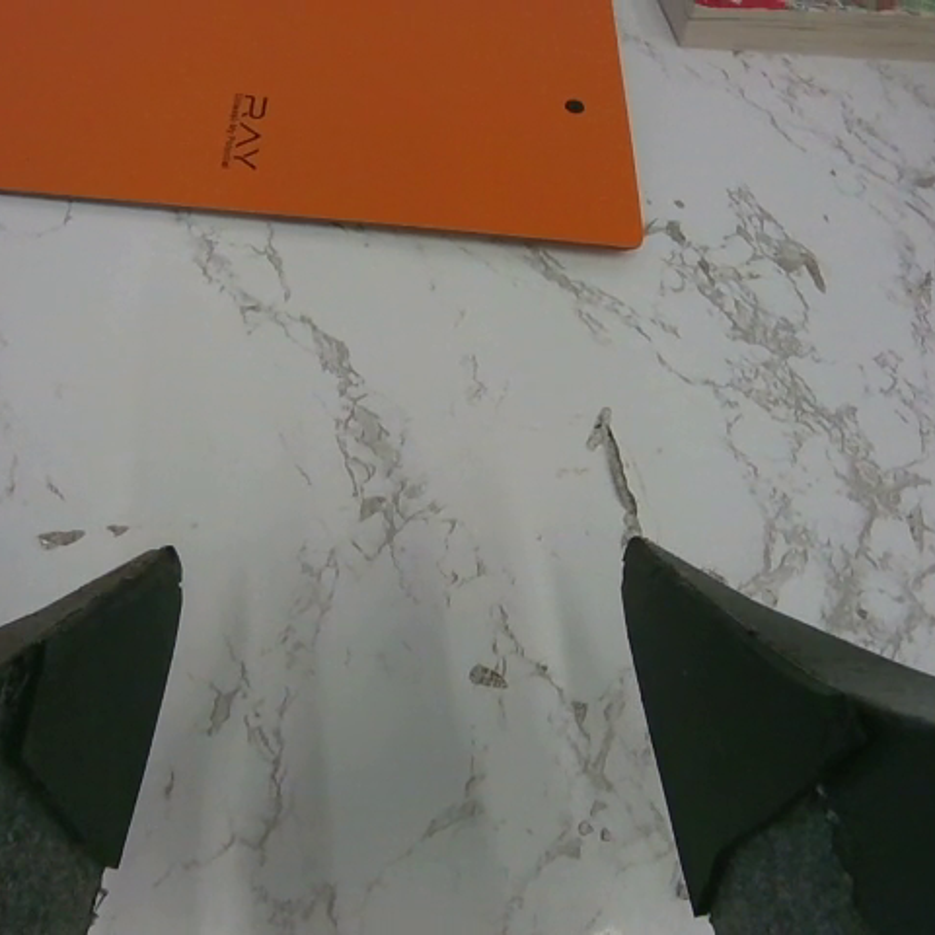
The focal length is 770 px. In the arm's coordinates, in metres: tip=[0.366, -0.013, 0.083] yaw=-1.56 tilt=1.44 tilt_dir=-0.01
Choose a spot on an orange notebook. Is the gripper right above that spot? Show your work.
Orange notebook: at (466, 115)
Going straight down, the gripper lands at: (379, 676)
Error right in the image ≈ 0.031 m
Error up in the image ≈ 0.228 m
Image right, in the arm's axes = (cos(yaw), sin(yaw)) = (cos(-1.56), sin(-1.56)) = (0.011, -1.000)
Image up, in the arm's axes = (-sin(yaw), cos(yaw)) = (1.000, 0.011)
Move = error right · image right + error up · image up = 0.031 · (0.011, -1.000) + 0.228 · (1.000, 0.011) = (0.228, -0.028) m
Target = tip + move = (0.366, -0.013) + (0.228, -0.028) = (0.594, -0.041) m
Length of the move = √(0.228² + (-0.028)²) = 0.230 m
Lined up (within 0.02 m)? 0.230 ≥ 0.02, so no
